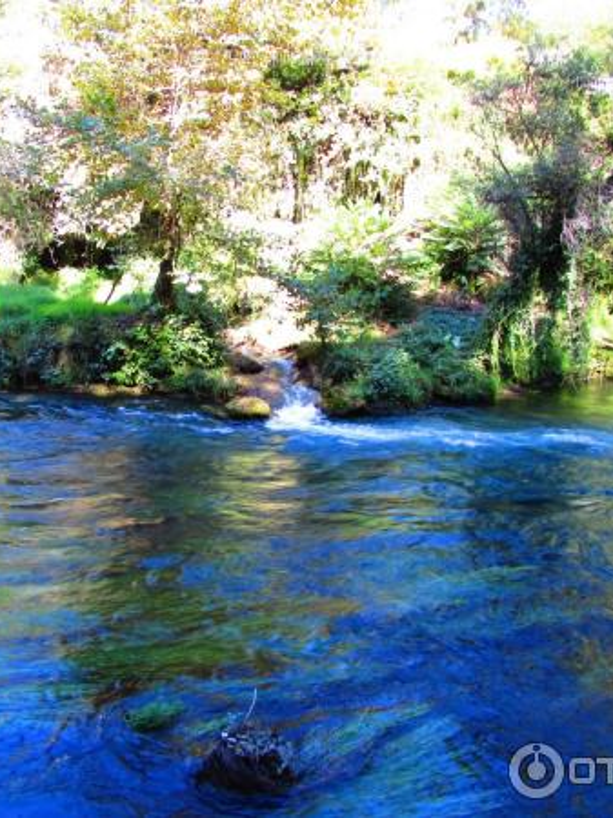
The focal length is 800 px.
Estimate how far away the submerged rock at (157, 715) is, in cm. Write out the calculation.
Edge pixels: (126, 723), (183, 708)
Actual size ≈ 31.3 cm
Size in pixels = sqrt((183 - 126)^2 + (723 - 708)^2) = 59 px
Distance from the camera = focal length * actual size / size in pixels = 800 * 31.3 / 59 = 424.4 cm
